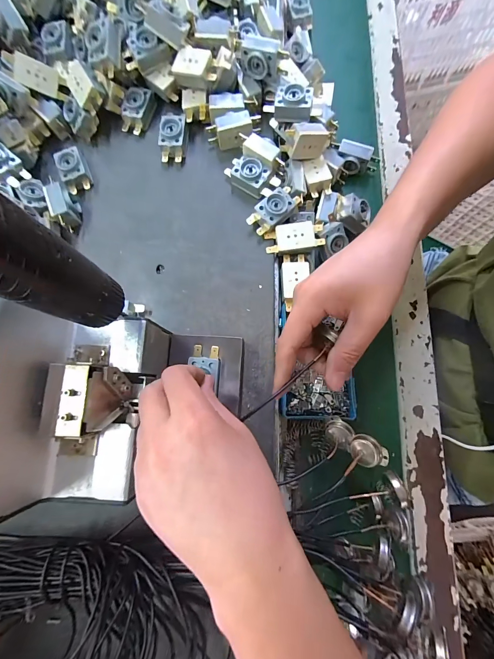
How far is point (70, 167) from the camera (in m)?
0.318
